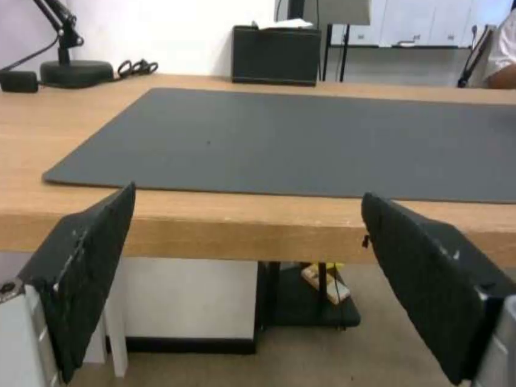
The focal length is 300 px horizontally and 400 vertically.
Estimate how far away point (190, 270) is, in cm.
102.6
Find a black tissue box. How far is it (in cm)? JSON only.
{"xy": [276, 56], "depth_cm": 68.6}
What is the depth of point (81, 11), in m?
0.764
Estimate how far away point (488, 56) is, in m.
1.758
